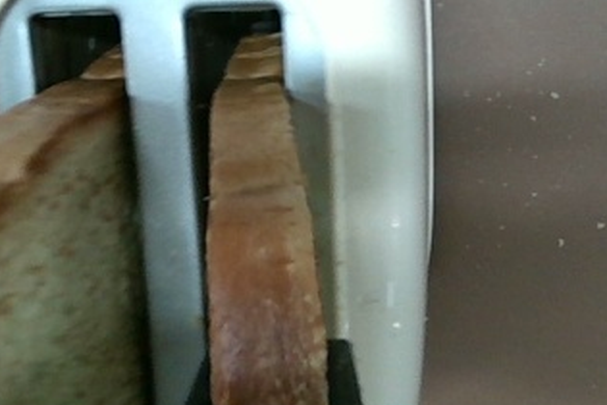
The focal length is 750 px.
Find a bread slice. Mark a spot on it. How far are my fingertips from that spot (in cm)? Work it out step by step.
Where the fingertips would meet: at (281, 382), depth ≈ 16.4 cm
Bread slice: at (268, 330), depth ≈ 12.1 cm
Ahead = object depth - fingertip depth = 12.1 - 16.4 = -4.3 cm
Right of the fingertips ≈ 0.1 cm
Down from the fingertips ≈ -2.5 cm
Straight-line distance = √(ahead² + right² + down²) = √((-4.3)² + 0.1² + (-2.5)²) = 5.0 cm
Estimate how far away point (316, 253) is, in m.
0.190
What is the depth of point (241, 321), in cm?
12.1
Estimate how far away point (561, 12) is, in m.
0.328
